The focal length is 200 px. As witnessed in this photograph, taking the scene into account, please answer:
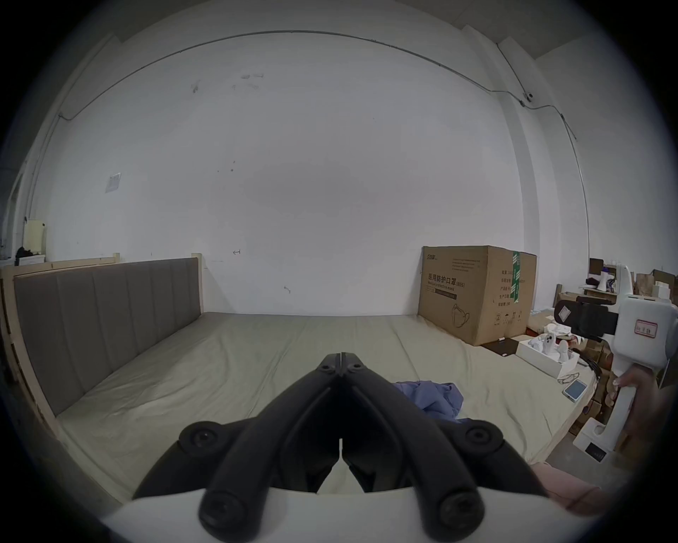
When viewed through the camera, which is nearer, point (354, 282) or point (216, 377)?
point (216, 377)

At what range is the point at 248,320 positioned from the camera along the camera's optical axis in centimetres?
108.1

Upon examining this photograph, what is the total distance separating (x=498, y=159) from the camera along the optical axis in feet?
4.610

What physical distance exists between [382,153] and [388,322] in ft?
3.791

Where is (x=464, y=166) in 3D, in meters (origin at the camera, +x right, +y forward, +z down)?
(1.079, 1.354, -0.909)

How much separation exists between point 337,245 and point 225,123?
124.6cm

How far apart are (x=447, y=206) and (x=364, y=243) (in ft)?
2.480

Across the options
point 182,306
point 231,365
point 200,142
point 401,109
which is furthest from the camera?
point 401,109

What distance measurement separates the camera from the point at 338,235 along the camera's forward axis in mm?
1260

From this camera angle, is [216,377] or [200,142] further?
[200,142]

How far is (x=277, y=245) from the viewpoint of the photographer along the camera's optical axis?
3.952ft

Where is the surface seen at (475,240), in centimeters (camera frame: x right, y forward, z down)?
(114.9, 143.4, -27.2)

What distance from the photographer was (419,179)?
1306 millimetres

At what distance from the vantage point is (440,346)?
0.831 m

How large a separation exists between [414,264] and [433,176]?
2.323ft

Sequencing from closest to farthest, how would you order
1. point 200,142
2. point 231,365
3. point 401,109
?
point 231,365 → point 200,142 → point 401,109

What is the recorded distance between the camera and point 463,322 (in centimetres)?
91.8

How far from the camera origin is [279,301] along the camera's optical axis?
4.058 feet

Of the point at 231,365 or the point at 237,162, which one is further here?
the point at 237,162

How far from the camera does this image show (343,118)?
117.8 cm

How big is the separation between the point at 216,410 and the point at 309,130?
1541mm

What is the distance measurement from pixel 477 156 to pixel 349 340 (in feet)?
6.293

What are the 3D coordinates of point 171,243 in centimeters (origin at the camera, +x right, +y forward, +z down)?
(-116.4, 106.8, -20.4)
